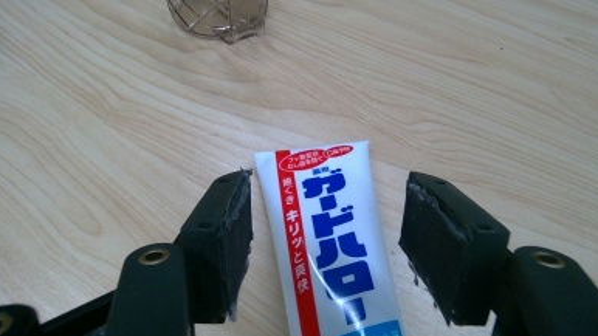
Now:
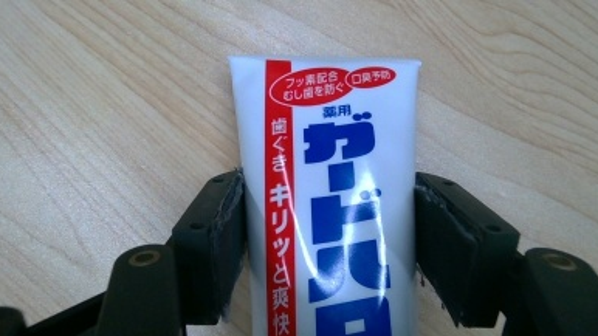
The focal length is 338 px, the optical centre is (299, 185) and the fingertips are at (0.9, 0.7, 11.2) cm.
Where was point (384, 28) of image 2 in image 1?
[345, 129]
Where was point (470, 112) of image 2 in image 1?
[409, 167]
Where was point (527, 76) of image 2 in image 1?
[441, 143]
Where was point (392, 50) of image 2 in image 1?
[352, 139]
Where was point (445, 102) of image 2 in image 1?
[392, 164]
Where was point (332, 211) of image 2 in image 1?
[326, 221]
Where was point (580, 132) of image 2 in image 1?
[485, 170]
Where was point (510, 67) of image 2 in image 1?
[429, 139]
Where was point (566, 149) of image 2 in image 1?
[479, 181]
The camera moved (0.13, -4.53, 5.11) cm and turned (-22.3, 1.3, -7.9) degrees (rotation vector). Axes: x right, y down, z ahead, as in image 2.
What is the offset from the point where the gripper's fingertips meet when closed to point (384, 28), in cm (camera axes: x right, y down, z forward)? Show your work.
Match in image 1: (345, 129)
Lens distortion: small
Corrected for the turn = (345, 129) rotated by (22.3, -1.3, 7.9) degrees = (362, -15)
Disparity in y = -15 − 28 = -43 px
Pixels from centre = -15 − 185 = -200 px
Depth = (focal length × move down − pixels from centre × move ahead) ÷ disparity = (338 × (-4.53) − (-200) × 5.11) ÷ (-43) = (-1531.14 − (-1022)) ÷ (-43) = -509.14 ÷ (-43) = 11.8 cm
Right of the camera = (x − centre x) × depth ÷ focal length = (384 − 299) × 11.8 ÷ 338 = 3.0 cm
Down from the camera = (y − centre y) × depth ÷ focal length = (28 − 185) × 11.8 ÷ 338 = -5.5 cm
Offset = (right, down, depth) − fingertips = (3.0, -5.5, 11.8) − (0.9, 0.7, 11.2) = (2.1, -6.2, 0.6) cm
If I closed now, would that point be between the fingertips? no
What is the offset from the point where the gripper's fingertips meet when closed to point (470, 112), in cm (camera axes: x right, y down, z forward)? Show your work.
Match in image 1: (409, 167)
Lens distortion: small
Corrected for the turn = (409, 167) rotated by (22.3, -1.3, 7.9) degrees = (422, 43)
Disparity in y = 43 − 112 = -69 px
Pixels from centre = 43 − 185 = -142 px
Depth = (focal length × move down − pixels from centre × move ahead) ÷ disparity = (338 × (-4.53) − (-142) × 5.11) ÷ (-69) = (-1531.14 − (-725.62)) ÷ (-69) = -805.52 ÷ (-69) = 11.7 cm
Right of the camera = (x − centre x) × depth ÷ focal length = (470 − 299) × 11.7 ÷ 338 = 5.9 cm
Down from the camera = (y − centre y) × depth ÷ focal length = (112 − 185) × 11.7 ÷ 338 = -2.5 cm
Offset = (right, down, depth) − fingertips = (5.9, -2.5, 11.7) − (0.9, 0.7, 11.2) = (5.0, -3.2, 0.5) cm
If I closed now, would that point be between the fingertips? no
